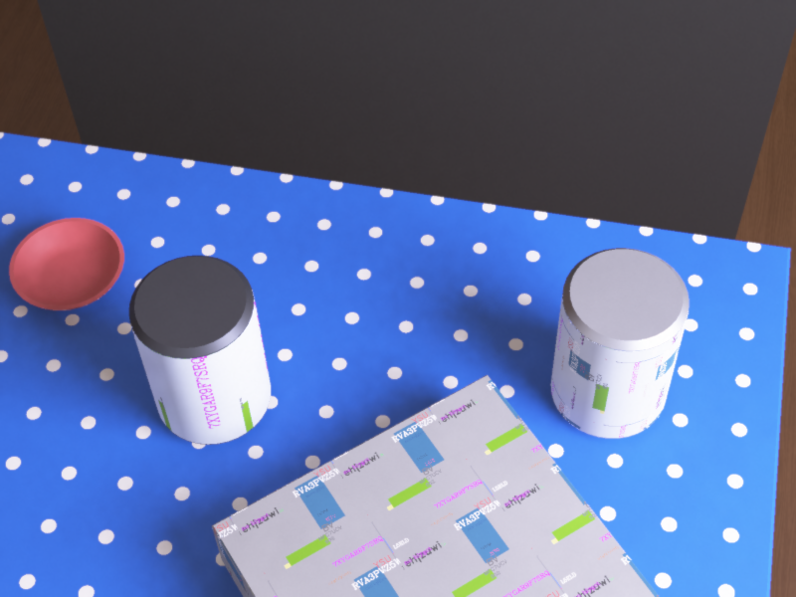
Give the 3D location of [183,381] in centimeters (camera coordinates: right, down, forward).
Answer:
(-12.7, 4.9, 82.8)

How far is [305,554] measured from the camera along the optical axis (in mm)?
796

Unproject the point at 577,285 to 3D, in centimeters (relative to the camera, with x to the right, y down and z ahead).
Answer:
(10.6, -0.8, 82.4)

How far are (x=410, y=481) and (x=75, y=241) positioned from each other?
12.59 inches

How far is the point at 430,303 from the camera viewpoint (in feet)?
3.13

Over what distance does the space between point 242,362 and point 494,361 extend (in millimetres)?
180

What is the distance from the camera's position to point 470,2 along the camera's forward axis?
4.258 ft

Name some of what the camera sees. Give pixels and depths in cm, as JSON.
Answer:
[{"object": "bowl", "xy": [67, 264], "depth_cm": 97.4}]

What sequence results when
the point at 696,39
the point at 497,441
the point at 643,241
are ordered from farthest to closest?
the point at 696,39
the point at 643,241
the point at 497,441

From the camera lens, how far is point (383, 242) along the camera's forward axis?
984mm

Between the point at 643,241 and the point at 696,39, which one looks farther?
the point at 696,39

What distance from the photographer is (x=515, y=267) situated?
96.9 cm

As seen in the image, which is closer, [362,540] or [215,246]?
[362,540]

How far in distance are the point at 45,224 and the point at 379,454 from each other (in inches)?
12.28

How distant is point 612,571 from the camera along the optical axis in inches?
30.94

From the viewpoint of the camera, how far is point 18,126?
89.99 inches

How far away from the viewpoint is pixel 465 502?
2.666 ft

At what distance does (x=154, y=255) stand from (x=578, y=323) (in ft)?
1.07
